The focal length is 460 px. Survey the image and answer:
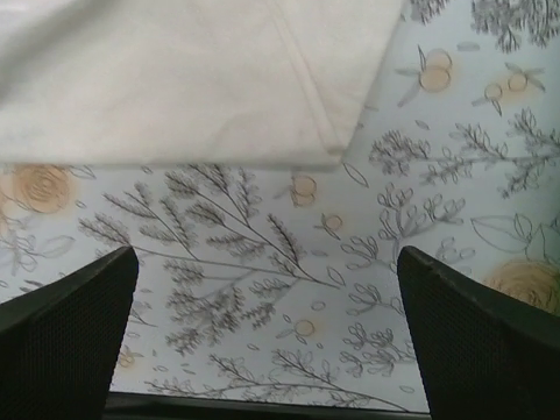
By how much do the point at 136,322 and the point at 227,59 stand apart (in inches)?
5.27

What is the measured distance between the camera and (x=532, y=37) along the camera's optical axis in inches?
6.48

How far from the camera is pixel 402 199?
0.190m

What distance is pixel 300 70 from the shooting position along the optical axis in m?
0.177

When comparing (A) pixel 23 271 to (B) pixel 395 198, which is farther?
(A) pixel 23 271

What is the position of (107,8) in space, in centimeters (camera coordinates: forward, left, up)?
(17.6, 6.8, 7.9)

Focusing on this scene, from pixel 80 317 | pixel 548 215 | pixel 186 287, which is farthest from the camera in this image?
pixel 186 287

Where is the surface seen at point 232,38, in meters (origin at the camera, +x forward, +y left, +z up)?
(0.175, 0.019, 0.066)

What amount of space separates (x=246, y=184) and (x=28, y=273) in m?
0.121

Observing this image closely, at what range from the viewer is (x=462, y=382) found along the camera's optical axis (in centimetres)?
10.1

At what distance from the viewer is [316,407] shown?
23.2 cm

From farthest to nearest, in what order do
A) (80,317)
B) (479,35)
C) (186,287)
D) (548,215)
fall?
(186,287) > (548,215) > (479,35) > (80,317)

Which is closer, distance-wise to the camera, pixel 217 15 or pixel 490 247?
pixel 217 15

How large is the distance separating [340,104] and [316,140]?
17 mm

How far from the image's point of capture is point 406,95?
176 millimetres

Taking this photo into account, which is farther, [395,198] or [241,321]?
[241,321]

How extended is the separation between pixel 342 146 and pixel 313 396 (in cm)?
12.7

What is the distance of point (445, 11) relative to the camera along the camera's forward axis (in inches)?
6.47

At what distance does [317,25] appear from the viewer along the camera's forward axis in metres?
0.171

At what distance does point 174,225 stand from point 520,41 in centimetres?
15.7

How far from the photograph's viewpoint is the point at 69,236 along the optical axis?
0.698ft

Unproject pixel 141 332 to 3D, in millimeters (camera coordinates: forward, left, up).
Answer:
(227, 69, -61)

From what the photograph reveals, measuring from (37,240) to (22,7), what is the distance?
0.340 ft
